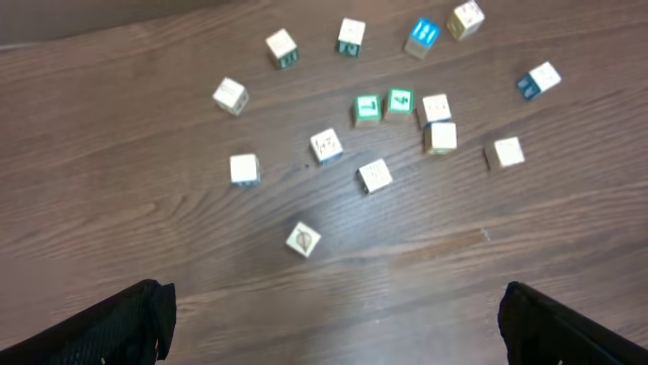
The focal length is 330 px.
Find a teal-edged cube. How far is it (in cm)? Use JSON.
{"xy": [368, 113], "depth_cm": 40.2}
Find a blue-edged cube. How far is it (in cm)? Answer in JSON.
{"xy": [423, 33], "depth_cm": 42.1}
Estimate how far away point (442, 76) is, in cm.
44.4
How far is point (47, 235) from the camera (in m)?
0.40
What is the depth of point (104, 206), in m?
0.41
